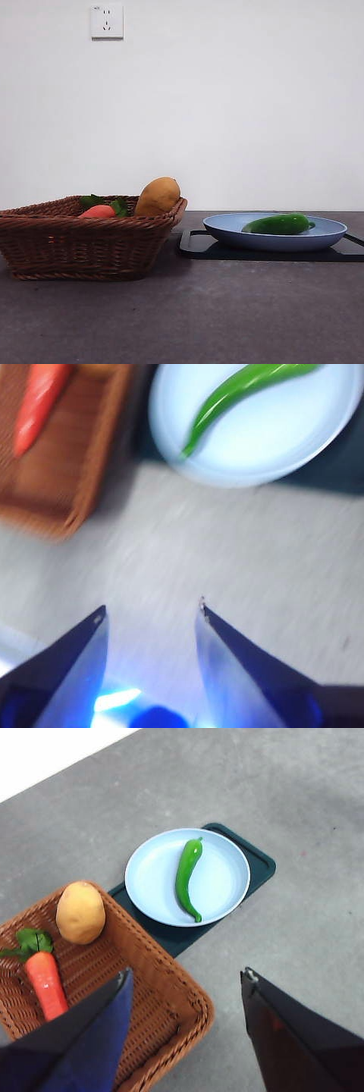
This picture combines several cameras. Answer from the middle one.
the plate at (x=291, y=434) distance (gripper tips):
30 centimeters
